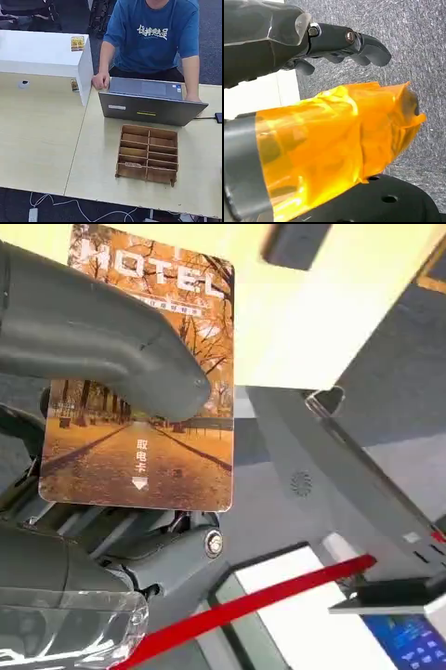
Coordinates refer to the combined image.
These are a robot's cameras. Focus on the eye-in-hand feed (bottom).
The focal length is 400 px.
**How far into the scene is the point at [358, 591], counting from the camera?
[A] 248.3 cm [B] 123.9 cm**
[B]

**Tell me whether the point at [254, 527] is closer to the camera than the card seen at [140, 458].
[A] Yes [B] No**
[B]

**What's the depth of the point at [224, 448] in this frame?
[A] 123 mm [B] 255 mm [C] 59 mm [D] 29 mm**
[A]

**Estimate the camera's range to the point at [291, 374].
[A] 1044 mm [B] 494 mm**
[B]

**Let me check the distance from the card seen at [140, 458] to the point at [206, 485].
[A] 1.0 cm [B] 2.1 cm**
[B]

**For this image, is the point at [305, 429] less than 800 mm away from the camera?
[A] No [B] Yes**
[A]

